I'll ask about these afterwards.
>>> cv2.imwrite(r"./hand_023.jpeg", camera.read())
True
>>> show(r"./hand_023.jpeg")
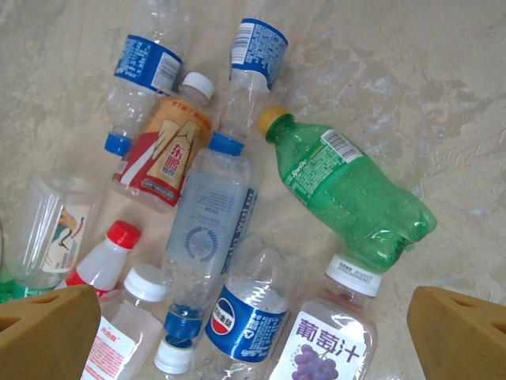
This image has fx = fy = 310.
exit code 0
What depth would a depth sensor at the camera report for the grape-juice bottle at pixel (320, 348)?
The depth is 230 millimeters.
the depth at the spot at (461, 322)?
The camera is 71 millimeters from the spot at (461, 322).
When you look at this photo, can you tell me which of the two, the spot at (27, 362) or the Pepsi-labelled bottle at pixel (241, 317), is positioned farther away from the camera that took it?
That would be the Pepsi-labelled bottle at pixel (241, 317).
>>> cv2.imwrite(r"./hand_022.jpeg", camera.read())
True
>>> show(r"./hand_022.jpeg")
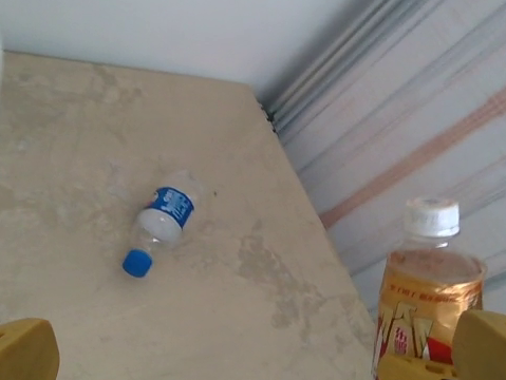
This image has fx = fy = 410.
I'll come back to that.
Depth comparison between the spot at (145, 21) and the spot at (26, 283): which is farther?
The spot at (145, 21) is deeper.
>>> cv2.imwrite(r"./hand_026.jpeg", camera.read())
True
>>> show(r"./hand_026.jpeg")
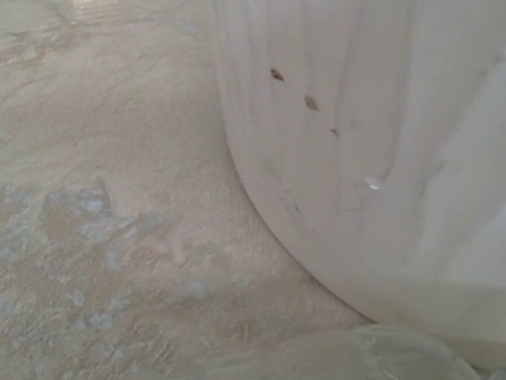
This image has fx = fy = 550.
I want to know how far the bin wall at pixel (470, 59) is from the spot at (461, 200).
Best guess: 31 millimeters.
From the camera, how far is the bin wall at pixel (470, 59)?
75 millimeters or so.
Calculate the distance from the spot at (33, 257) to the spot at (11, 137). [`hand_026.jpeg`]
Approximately 56 millimeters.
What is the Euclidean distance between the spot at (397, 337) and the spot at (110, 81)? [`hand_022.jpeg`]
roughly 562 millimeters
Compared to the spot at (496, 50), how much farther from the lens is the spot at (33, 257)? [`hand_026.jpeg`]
It's 112 millimeters deeper.
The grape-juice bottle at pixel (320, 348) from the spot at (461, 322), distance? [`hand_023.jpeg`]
It comes to 182 millimeters.
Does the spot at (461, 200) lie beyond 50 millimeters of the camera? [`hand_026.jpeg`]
yes
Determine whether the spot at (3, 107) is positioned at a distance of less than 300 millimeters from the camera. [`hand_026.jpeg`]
yes
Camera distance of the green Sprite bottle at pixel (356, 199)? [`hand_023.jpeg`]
It's roughly 215 millimeters from the lens.
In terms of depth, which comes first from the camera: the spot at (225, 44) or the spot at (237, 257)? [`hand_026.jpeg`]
The spot at (225, 44) is closer to the camera.
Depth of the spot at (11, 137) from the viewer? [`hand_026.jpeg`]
Close to 213 millimeters.
